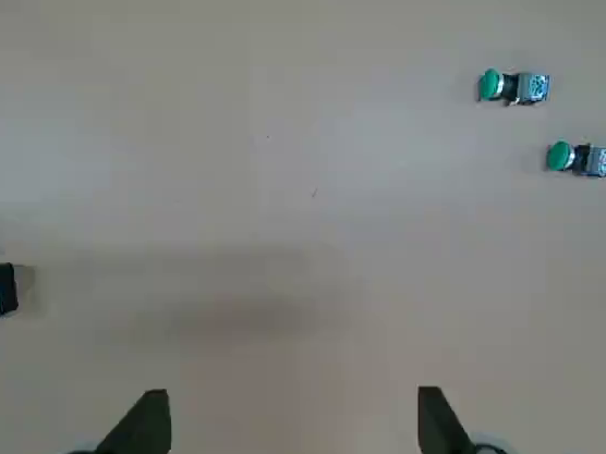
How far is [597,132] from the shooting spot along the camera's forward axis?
551 mm

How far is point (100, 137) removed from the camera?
0.595 meters

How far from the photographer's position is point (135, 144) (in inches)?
23.33

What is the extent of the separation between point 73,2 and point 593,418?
3.062 feet

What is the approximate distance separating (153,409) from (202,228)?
18.85 inches

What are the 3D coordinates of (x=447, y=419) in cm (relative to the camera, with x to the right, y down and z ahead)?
(4.0, 5.3, 11.2)

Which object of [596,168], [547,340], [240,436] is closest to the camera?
[596,168]

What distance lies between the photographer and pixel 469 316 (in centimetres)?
58.6

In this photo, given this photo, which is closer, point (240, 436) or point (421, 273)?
point (421, 273)

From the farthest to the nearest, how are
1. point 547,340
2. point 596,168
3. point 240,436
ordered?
point 240,436 > point 547,340 > point 596,168

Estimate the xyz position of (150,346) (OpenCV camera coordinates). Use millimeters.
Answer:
(-222, 176, 619)

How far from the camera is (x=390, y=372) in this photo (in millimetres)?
601

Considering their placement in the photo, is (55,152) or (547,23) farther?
(55,152)

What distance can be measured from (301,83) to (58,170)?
0.359 metres

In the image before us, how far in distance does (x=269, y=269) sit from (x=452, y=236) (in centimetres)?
26.0

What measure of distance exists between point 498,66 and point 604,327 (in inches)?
15.56

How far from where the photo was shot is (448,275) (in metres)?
0.582

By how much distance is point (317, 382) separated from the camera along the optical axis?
0.609 metres

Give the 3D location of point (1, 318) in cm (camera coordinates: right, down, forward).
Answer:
(-44.1, 13.5, 62.8)

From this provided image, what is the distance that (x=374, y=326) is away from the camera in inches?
23.47

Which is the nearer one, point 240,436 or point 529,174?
point 529,174

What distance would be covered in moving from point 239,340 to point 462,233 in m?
0.351

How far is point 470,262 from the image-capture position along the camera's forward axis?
0.579 meters
